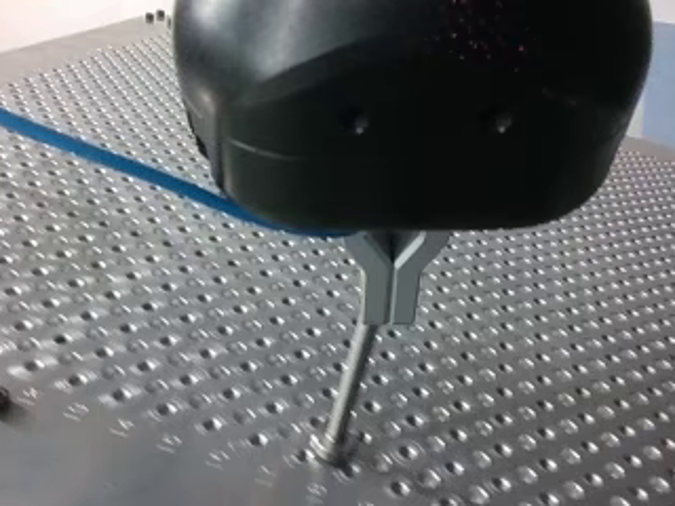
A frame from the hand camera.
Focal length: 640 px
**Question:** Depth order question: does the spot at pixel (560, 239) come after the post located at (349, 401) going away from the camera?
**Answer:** Yes.

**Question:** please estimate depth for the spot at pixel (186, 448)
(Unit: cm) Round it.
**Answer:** 25 centimetres.

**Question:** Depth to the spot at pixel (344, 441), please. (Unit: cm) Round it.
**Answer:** 26 centimetres.

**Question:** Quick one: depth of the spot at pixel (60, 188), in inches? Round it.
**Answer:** 16 inches.

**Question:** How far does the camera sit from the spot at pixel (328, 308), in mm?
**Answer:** 348 millimetres.

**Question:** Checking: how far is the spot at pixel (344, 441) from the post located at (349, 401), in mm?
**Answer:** 29 millimetres.

